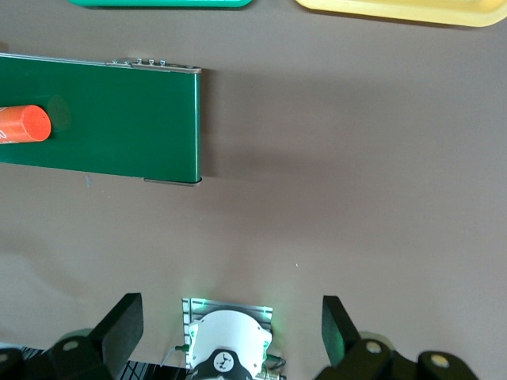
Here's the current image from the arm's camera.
Relative move from jaws to the orange cylinder at pixel <24, 123>? [cm] Return JSON. Use signs: + is right and down and forward.
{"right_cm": -27.0, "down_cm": -11.9, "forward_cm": 22.6}
Work out how far the gripper fingertips are from the green tray at pixel <123, 115>. [cm] Return JSON.
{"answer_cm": 32.5}
